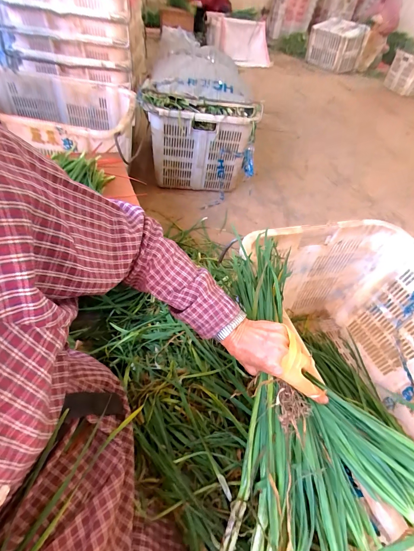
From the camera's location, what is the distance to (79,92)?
1.110 meters

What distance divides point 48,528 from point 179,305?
10.76 inches

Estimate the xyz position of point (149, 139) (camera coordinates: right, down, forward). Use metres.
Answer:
(-0.279, -0.657, 1.304)

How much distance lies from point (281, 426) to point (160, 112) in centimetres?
107.3

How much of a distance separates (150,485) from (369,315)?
72.9 centimetres

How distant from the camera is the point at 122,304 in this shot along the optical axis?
2.539 ft

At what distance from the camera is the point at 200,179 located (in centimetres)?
124.8

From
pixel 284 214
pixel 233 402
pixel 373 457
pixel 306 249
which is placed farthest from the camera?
pixel 284 214

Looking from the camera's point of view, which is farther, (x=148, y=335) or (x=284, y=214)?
(x=284, y=214)

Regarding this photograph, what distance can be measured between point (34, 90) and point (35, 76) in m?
0.062

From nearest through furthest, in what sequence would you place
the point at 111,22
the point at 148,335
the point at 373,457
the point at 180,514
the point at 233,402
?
the point at 373,457 < the point at 180,514 < the point at 233,402 < the point at 148,335 < the point at 111,22

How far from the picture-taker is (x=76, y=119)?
114.9 cm

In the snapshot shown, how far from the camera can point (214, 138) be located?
3.446ft

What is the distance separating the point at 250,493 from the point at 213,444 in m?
0.093

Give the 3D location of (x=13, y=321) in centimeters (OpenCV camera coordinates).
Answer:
(-12.9, 3.1, 18.0)

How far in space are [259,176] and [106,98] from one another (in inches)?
29.90

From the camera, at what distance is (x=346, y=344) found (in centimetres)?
85.1

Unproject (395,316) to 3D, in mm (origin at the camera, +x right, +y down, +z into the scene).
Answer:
(508, 111, 730)

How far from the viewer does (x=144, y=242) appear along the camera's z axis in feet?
1.259

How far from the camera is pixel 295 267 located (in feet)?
2.450

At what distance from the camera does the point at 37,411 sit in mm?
204

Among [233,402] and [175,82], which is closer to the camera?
[233,402]

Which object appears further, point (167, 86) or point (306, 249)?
point (167, 86)
